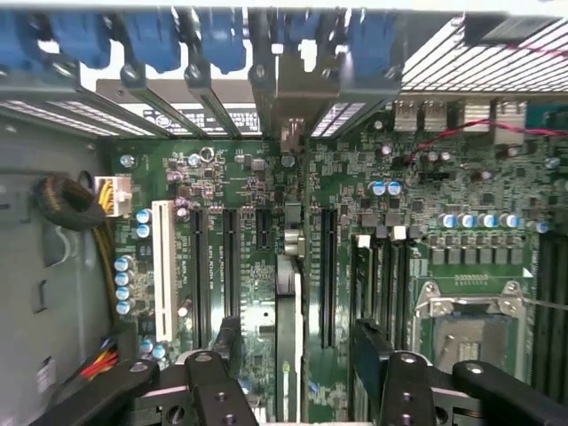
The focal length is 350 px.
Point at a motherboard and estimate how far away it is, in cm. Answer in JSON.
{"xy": [409, 239], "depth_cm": 21.2}
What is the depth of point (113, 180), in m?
0.197
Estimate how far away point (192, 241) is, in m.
0.220
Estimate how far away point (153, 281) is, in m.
0.223
